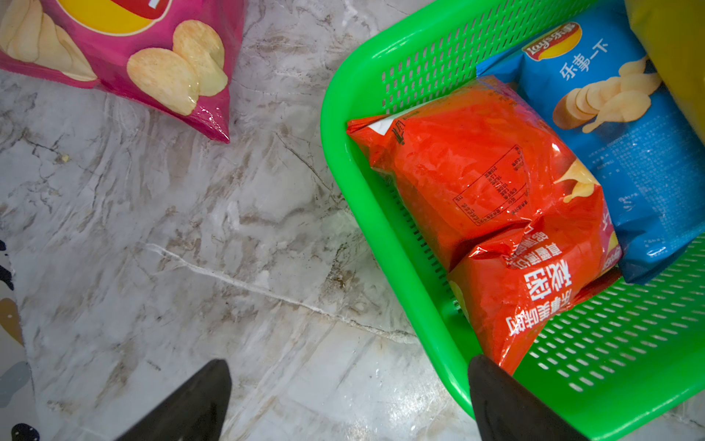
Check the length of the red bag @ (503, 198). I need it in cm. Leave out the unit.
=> 15.7
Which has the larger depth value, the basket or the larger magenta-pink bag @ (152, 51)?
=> larger magenta-pink bag
